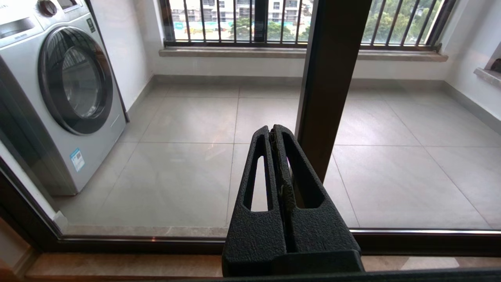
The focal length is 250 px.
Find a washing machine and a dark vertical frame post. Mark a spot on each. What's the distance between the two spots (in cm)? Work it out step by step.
Washing machine: pixel (53, 55), depth ≈ 99.9 cm
Dark vertical frame post: pixel (334, 41), depth ≈ 50.4 cm
Offset across the image ≈ 95.9 cm
Depth offset = 99.9 − 50.4 = 49.5 cm
Straight-line distance = √(offset across the image² + depth offset²) = √(95.9² + 49.5²) = 107.9 cm
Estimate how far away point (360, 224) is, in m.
1.137
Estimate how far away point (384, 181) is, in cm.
133.2
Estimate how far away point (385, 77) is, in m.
2.146
